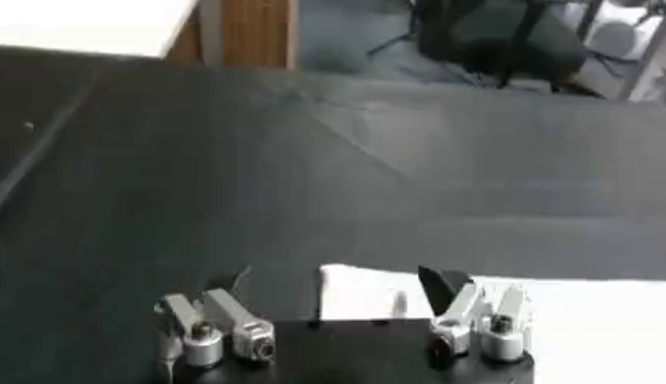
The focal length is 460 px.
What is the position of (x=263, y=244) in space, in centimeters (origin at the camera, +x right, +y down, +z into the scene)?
(-3.9, 2.9, 25.6)

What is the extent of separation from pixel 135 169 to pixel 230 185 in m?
0.06

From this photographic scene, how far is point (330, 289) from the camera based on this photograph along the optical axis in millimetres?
236

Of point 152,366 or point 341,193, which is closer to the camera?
point 152,366

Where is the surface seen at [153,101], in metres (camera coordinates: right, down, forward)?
(-0.141, -0.071, 0.347)

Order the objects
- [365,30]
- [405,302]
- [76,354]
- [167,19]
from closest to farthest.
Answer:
1. [76,354]
2. [405,302]
3. [167,19]
4. [365,30]

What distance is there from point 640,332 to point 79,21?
53.9cm

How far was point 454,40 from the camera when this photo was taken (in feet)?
4.65

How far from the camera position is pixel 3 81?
0.34 m

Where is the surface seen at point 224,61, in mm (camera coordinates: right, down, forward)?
(-246, -298, 1012)

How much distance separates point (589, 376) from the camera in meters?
0.22

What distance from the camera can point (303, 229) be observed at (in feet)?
0.88

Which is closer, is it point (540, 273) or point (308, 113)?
point (540, 273)

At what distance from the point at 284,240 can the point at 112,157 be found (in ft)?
0.43

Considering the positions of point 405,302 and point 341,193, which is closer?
point 405,302

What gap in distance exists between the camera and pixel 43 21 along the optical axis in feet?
1.48

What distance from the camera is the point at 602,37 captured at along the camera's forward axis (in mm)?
2454

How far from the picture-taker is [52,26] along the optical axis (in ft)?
1.46

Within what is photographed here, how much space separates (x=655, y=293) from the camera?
0.26 meters

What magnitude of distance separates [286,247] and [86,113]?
7.56 inches

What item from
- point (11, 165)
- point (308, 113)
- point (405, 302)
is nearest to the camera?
point (405, 302)

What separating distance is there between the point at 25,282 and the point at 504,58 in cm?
144.9

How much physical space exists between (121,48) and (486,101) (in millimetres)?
346
